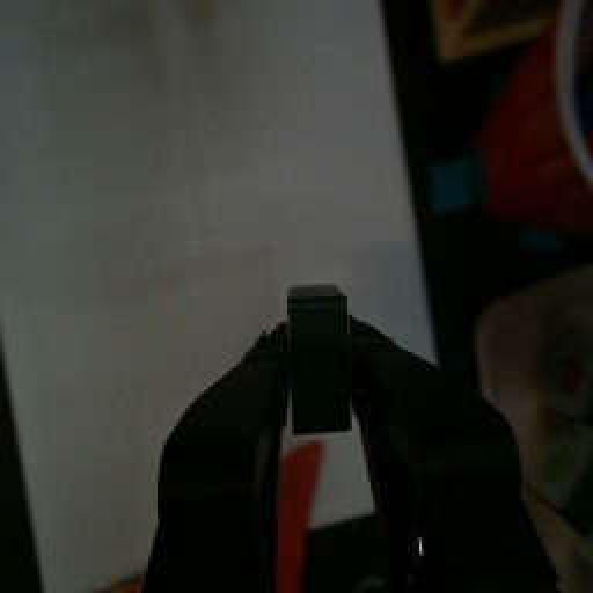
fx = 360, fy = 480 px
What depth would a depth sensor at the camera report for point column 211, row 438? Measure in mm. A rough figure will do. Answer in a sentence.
Point column 211, row 438 is at a depth of 76mm.
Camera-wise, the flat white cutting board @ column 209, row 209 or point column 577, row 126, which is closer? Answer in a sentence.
Between the flat white cutting board @ column 209, row 209 and point column 577, row 126, the lens is nearest to point column 577, row 126.
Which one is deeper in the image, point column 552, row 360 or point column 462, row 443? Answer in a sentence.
When point column 462, row 443 and point column 552, row 360 are compared by camera distance, the farther is point column 552, row 360.
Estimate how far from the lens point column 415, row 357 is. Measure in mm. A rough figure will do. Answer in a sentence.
From the viewpoint of this photo, point column 415, row 357 is 104mm away.
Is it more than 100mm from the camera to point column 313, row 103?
Yes
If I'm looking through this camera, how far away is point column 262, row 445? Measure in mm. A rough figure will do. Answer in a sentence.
From the look of it, point column 262, row 445 is 84mm from the camera.
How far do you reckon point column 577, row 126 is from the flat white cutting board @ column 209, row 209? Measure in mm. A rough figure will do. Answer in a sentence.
The distance separating point column 577, row 126 and the flat white cutting board @ column 209, row 209 is roughly 186mm.
